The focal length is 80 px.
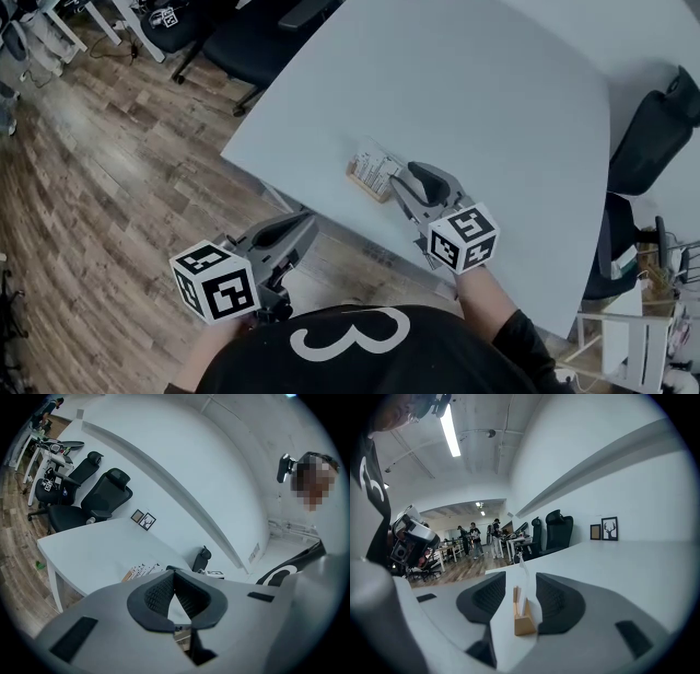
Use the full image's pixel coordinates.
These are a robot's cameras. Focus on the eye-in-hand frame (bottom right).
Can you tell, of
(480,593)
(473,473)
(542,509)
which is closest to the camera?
(480,593)

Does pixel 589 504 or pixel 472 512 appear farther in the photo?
pixel 472 512

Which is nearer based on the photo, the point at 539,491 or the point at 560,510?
the point at 560,510

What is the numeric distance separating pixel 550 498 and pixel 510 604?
1272 mm

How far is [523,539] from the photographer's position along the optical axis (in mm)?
1776

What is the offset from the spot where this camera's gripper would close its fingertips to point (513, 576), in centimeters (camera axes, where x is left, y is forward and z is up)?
(3.8, 22.7, -13.5)

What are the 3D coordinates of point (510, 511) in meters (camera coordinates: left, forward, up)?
(0.413, 2.530, 0.688)

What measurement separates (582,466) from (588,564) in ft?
2.641

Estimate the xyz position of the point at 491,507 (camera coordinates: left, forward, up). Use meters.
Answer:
(1.828, 4.400, 1.427)

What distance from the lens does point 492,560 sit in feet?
8.871

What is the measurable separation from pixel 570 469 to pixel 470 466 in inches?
111.47

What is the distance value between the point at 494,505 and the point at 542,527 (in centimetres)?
379.3

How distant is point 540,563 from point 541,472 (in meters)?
1.183

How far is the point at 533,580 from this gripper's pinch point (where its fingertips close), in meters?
0.227

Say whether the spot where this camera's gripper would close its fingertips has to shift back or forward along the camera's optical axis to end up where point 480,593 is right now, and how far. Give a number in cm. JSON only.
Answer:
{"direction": "back", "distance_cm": 4.3}

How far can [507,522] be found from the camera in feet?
12.765

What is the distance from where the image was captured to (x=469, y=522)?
4.309 m

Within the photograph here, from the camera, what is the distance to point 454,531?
403.8cm

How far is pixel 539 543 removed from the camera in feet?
4.329

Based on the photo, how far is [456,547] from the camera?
11.952 feet

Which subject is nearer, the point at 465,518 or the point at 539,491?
the point at 539,491

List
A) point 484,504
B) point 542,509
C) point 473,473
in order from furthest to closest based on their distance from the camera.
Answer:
point 484,504 → point 473,473 → point 542,509

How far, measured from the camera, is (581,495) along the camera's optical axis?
2.311 ft

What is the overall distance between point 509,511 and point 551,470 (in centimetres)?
187.5

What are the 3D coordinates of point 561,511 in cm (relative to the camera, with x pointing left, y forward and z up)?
(-49.6, 101.2, 28.8)

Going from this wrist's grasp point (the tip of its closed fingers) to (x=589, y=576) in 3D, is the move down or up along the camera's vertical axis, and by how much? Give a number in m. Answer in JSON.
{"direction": "down", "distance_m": 0.102}

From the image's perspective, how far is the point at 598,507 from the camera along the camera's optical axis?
57.4 cm
